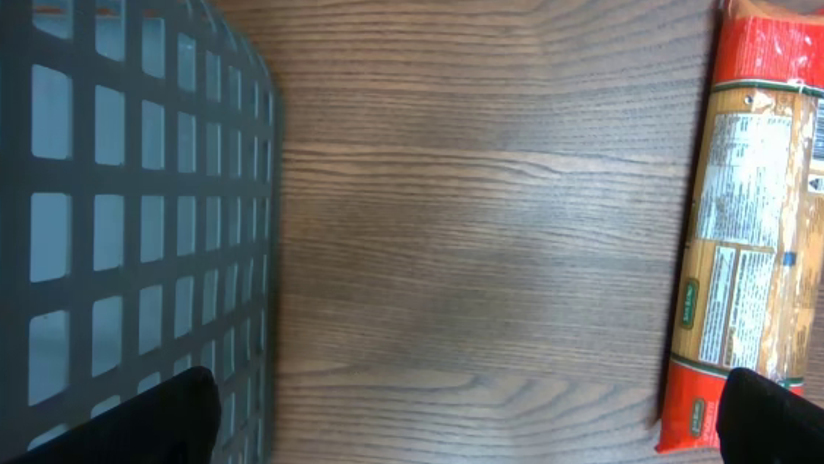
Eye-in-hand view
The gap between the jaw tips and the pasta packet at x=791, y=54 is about 314 millimetres.
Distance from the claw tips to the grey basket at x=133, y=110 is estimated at 181 millimetres.
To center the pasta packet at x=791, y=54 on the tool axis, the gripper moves 203 millimetres to the right and 40 millimetres up.
